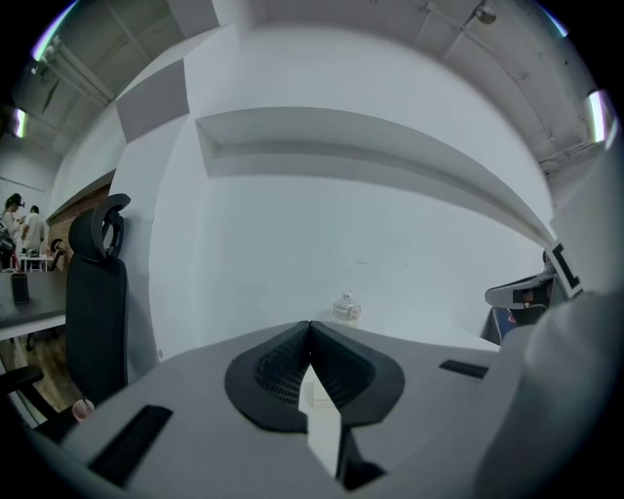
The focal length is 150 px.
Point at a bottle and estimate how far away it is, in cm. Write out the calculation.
Position in the image: (347, 311)
Edges: (333, 303), (361, 311)
Span in the image = sqrt((361 - 333)^2 + (311 - 303)^2) = 29 px
Physical span: about 7.4 cm
Distance = focal length * physical span / span in the image = 150 * 7.4 / 29 = 38.3 cm
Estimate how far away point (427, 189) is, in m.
0.476
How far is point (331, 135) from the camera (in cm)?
42.1
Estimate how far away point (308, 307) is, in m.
0.441
